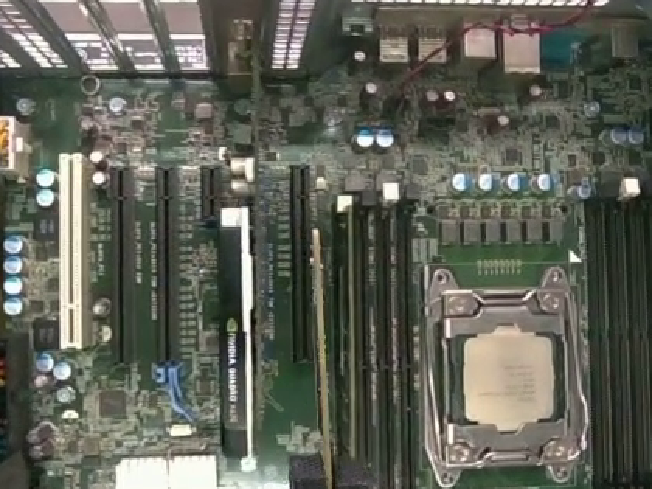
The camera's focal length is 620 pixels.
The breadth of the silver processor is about 1.7 inches.
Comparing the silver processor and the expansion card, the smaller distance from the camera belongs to the expansion card.
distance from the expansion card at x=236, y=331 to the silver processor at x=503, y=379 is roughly 5.5 inches
